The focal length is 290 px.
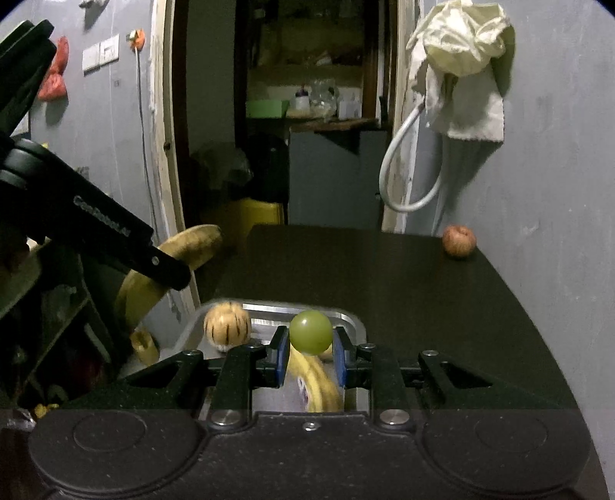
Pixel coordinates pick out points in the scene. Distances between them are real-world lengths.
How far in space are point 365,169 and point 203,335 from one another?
1.014 meters

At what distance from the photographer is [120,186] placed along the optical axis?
2.645 ft

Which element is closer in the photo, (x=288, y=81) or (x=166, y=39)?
(x=166, y=39)

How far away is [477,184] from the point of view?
544 millimetres

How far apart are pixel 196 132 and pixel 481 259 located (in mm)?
1747

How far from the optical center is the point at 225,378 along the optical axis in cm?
7.4

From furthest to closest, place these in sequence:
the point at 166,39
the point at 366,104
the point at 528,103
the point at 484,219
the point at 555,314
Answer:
the point at 366,104
the point at 166,39
the point at 484,219
the point at 528,103
the point at 555,314

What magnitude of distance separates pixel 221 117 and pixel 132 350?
155.3 centimetres

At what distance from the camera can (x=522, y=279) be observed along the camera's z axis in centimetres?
38.6

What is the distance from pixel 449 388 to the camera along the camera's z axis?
0.065 m

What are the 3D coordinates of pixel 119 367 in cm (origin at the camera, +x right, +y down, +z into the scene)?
(-90.0, 47.9, 106.8)

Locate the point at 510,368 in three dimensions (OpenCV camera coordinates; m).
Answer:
(0.245, 0.127, 0.276)

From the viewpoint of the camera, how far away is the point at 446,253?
1.682 ft

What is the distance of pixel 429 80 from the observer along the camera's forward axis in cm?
44.9

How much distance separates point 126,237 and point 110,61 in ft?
3.171

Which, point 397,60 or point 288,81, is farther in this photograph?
point 288,81

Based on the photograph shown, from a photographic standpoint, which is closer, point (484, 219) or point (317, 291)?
point (317, 291)

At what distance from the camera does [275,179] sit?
5.514 feet

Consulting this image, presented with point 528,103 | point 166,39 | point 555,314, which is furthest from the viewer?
point 166,39

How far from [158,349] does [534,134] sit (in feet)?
4.933

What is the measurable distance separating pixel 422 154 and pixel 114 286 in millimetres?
1244

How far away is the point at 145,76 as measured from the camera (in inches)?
24.75

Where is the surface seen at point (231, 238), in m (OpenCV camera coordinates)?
(-0.531, -0.175, 1.871)
